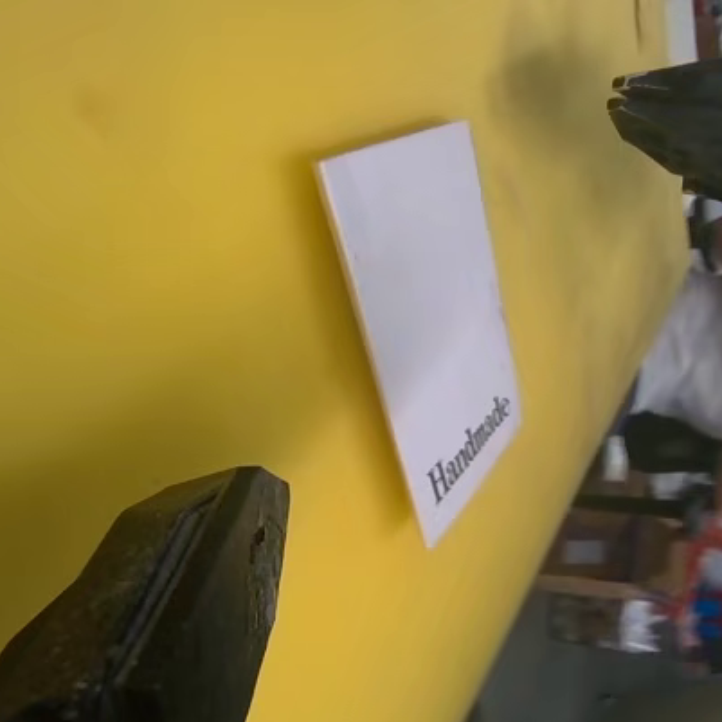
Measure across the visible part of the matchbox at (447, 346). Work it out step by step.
Actual span ≈ 9.0 cm
Edges: (390, 140), (484, 480)
Span in the image = sqrt((484 - 390)^2 + (480 - 140)^2) = 353 px
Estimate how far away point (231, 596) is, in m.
0.08
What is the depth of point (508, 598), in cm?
22.8
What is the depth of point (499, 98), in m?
0.22
